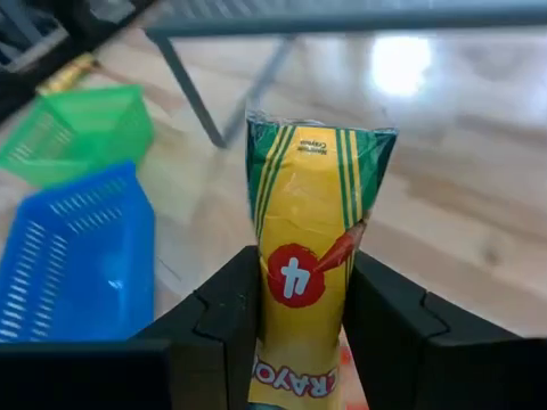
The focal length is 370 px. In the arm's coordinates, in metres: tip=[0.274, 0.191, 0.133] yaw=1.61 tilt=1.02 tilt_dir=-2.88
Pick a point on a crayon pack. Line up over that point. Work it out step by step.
Crayon pack: at (313, 238)
Spot straight below the gripper: (305, 266)
Offset right in the image ≈ 0.009 m
Offset up in the image ≈ -0.008 m, after correcting for the viewing angle (in raw pixels, the point is above the landing spot)
Image right, in the arm's axes = (cos(yaw), sin(yaw)) = (cos(1.61), sin(1.61)) = (-0.039, 0.999)
Image up, in the arm's axes = (-sin(yaw), cos(yaw)) = (-0.999, -0.039)
Move = offset right × image right + offset up × image up = 0.009 × (-0.039, 0.999) + (-0.008) × (-0.999, -0.039) = (0.008, 0.009) m
Goal = tip + move = (0.274, 0.191) + (0.008, 0.009) = (0.282, 0.200) m
Distance to move = √(0.008² + 0.009²) = 0.012 m
Lined up before the move (within 0.02 m)? 0.012 < 0.02, so yes
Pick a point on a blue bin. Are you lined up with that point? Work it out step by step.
Blue bin: at (79, 268)
Spot straight below the gripper: (305, 266)
Offset right in the image ≈ -0.240 m
Offset up in the image ≈ 0.096 m
Image right, in the arm's axes = (cos(yaw), sin(yaw)) = (cos(1.61), sin(1.61)) = (-0.039, 0.999)
Image up, in the arm's axes = (-sin(yaw), cos(yaw)) = (-0.999, -0.039)
Move = offset right × image right + offset up × image up = -0.240 × (-0.039, 0.999) + 0.096 × (-0.999, -0.039) = (-0.087, -0.244) m
Goal = tip + move = (0.274, 0.191) + (-0.087, -0.244) = (0.187, -0.053) m
Distance to move = √((-0.087)² + (-0.244)²) = 0.259 m
Lined up (within 0.02 m)? 0.259 ≥ 0.02, so no
